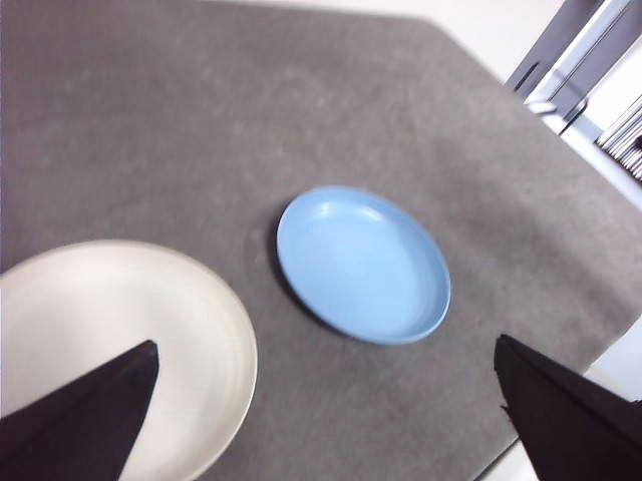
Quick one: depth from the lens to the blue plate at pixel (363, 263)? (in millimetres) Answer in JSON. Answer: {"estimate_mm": 506}
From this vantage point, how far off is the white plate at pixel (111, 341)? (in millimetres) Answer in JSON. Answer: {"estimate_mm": 354}
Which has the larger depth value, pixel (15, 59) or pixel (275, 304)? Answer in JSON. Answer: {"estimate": "pixel (15, 59)"}
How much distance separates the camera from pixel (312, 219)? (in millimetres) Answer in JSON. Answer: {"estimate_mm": 512}
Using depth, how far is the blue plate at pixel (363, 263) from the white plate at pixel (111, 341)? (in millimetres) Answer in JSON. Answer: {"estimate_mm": 262}
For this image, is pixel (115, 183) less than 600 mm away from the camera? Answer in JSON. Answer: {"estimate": true}
